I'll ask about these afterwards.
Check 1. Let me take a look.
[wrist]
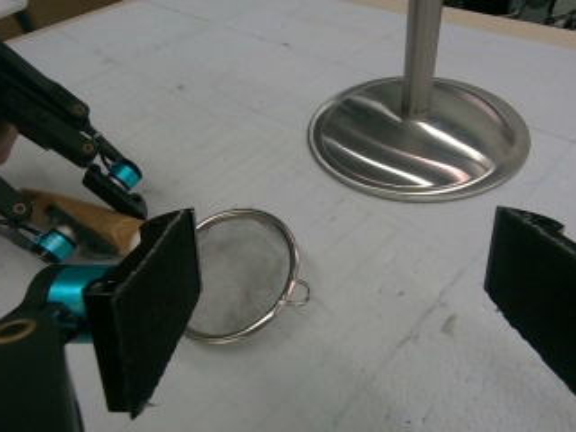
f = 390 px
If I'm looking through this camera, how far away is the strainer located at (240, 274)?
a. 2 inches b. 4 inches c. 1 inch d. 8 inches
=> d
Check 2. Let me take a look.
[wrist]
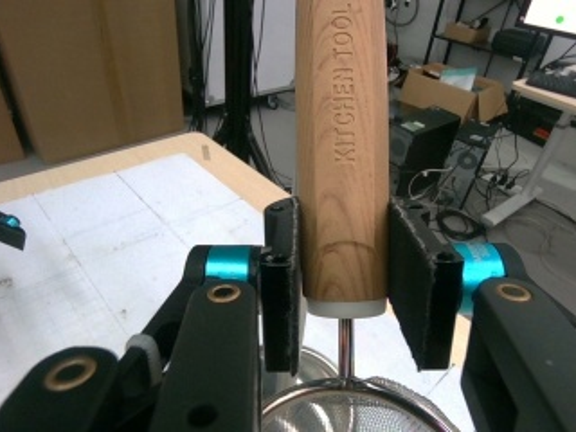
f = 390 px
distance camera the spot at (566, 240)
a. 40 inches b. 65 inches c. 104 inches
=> b
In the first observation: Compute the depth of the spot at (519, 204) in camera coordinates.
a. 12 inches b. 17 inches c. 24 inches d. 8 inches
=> d
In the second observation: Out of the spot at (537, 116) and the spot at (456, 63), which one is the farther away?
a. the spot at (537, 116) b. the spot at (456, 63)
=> b
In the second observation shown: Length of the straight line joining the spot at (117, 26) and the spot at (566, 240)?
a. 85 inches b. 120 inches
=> a
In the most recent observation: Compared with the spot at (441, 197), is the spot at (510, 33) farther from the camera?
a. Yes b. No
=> a
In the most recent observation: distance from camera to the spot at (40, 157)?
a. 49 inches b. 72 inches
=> b
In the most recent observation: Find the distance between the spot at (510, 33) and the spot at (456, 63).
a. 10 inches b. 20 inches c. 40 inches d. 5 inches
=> b
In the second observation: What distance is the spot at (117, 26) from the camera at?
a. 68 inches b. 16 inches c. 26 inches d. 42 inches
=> a
